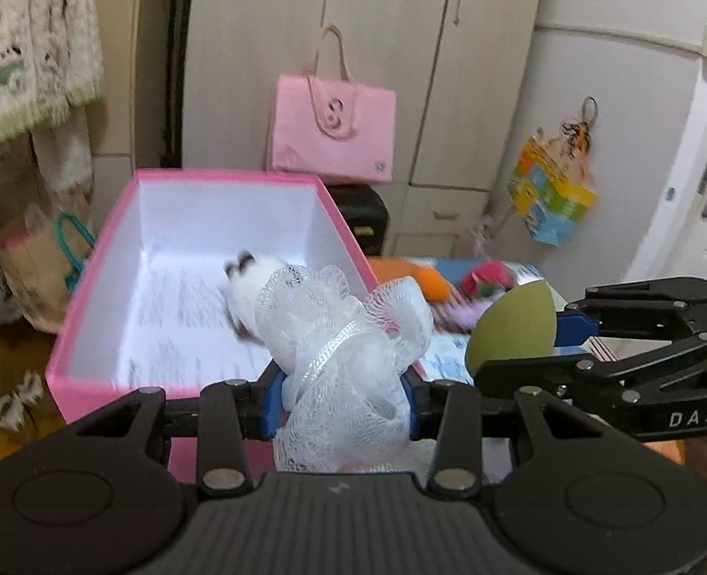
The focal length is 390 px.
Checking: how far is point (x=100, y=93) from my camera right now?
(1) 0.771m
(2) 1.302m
1
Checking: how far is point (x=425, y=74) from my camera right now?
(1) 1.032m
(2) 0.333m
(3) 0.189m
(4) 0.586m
1
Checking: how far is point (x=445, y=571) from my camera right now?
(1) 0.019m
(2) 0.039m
2
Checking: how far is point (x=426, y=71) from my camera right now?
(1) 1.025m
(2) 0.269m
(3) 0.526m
1
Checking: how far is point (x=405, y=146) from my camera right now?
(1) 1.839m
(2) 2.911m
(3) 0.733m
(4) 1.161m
4
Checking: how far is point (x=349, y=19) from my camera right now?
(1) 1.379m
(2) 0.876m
2
